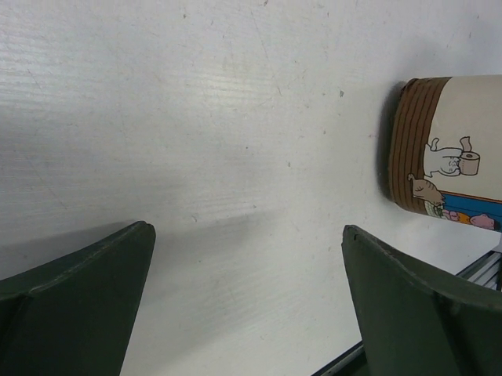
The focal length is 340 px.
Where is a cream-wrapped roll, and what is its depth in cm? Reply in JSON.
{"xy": [491, 131], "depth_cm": 22.3}
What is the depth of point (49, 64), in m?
0.120
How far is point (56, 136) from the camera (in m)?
0.125
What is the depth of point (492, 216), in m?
0.236
